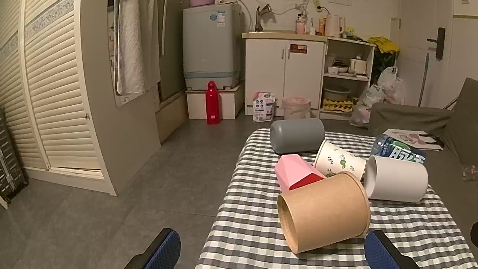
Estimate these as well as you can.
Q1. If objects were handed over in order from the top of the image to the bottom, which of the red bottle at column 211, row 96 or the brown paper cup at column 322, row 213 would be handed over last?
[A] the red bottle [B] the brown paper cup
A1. B

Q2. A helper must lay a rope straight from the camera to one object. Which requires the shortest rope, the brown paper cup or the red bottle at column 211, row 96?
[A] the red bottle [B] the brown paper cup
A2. B

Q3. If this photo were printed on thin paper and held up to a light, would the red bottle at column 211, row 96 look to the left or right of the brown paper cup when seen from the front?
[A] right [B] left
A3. B

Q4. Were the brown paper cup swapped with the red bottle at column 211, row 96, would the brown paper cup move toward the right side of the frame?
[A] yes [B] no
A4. B

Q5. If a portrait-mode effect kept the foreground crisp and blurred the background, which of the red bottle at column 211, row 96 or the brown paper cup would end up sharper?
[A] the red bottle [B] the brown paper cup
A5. B

